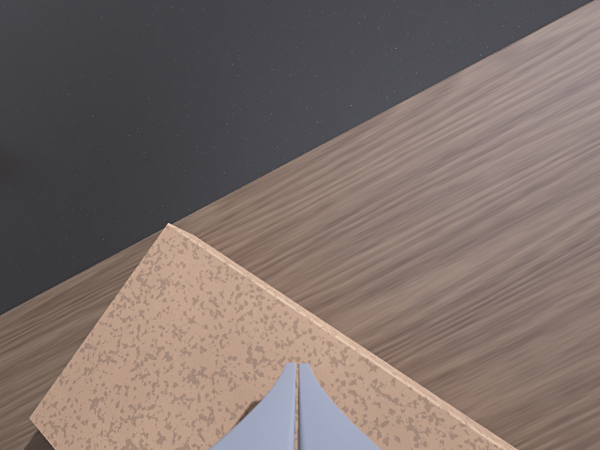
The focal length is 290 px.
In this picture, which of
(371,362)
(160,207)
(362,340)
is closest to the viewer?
(371,362)

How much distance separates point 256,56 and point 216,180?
66.3 centimetres

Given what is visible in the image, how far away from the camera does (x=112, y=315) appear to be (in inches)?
5.36

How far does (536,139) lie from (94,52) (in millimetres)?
2180

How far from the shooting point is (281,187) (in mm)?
170

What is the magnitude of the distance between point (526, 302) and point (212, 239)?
158 millimetres

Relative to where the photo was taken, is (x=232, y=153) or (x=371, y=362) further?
(x=232, y=153)

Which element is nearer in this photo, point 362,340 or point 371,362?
point 371,362

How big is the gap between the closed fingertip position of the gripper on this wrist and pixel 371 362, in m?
0.029

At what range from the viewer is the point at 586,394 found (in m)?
0.118

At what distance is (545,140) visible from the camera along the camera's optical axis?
5.90 inches

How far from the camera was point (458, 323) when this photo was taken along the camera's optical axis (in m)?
0.133

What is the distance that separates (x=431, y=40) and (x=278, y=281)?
1.499 m

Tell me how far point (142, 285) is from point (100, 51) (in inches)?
82.38

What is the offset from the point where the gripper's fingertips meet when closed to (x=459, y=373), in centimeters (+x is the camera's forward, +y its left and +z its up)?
(2.4, -7.1, -1.2)

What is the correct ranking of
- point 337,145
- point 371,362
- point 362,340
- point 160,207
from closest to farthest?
point 371,362, point 362,340, point 337,145, point 160,207

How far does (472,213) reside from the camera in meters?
0.146

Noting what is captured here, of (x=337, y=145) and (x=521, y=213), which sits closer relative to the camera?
(x=521, y=213)

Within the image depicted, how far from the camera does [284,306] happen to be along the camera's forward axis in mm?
123

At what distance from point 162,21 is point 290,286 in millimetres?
2022

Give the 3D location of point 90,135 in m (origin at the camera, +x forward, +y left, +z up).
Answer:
(1.471, 1.053, 0.450)

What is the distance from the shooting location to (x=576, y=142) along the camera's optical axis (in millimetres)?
147

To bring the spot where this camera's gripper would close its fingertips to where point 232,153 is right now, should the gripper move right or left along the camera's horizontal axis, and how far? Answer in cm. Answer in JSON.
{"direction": "left", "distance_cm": 29.3}

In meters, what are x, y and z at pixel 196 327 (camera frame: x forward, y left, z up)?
(0.127, 0.045, -0.045)

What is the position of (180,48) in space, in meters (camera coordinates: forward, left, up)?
(1.535, 0.626, 0.926)

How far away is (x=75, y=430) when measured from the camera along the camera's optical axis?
12.4cm
